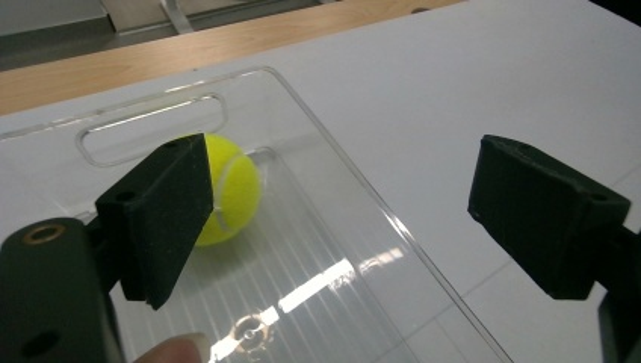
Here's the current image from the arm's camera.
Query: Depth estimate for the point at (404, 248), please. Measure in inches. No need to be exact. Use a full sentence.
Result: The depth of the point at (404, 248) is 9 inches.
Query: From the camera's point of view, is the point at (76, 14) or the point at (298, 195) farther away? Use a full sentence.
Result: In terms of distance to the camera, between the point at (298, 195) and the point at (76, 14) the larger belongs to the point at (76, 14).
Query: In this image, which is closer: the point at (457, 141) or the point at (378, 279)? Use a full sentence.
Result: Looking at the point at (457, 141) and the point at (378, 279), what sits nearer the lens is the point at (378, 279).
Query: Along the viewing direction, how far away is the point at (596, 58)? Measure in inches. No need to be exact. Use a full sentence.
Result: The depth of the point at (596, 58) is 16 inches.
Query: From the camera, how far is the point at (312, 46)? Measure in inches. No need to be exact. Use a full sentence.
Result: The point at (312, 46) appears at a camera distance of 14 inches.
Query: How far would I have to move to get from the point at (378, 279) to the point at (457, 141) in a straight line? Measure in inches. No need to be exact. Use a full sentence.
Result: The segment joining the point at (378, 279) and the point at (457, 141) has a length of 6 inches.
